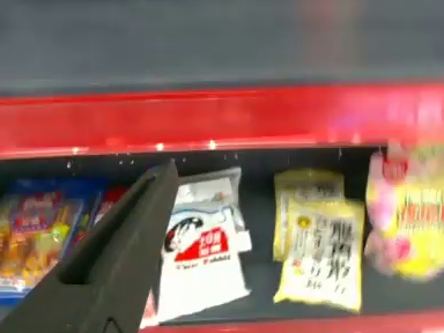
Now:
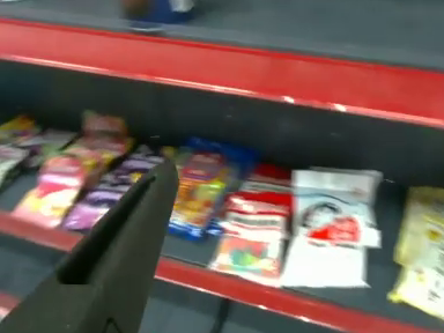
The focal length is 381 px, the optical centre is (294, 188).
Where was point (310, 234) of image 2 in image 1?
[177, 257]
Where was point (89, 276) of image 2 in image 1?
on the gripper
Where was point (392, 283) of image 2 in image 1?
[277, 284]
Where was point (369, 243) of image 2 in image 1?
[242, 248]
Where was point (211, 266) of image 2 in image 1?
hidden
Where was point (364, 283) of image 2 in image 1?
[246, 291]
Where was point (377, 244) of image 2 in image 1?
[250, 247]
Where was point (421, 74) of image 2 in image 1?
[193, 100]
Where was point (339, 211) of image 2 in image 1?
[203, 223]
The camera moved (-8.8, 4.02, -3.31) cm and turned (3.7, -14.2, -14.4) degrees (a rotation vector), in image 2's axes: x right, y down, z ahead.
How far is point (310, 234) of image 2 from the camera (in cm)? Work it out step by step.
In image 1: (177, 257)
Lens distortion: small
Without the rotation = (177, 257) rotated by (-3.7, 14.2, 14.4) degrees = (257, 260)
Parallax in x = 257 - 310 = -53 px
Pixels from centre = 257 - 294 = -37 px
Depth = (focal length · move right - pixels from centre · move ahead) / parallax = (381 · (-8.8) - (-37) · (-3.31)) / (-53) = (-3352.8 - 122.47) / (-53) = -3475.27 / (-53) = 65.6 cm
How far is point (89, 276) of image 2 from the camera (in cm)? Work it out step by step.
In image 1: it moves with the camera, so can't triangulate
Depth ≈ 8.2 cm
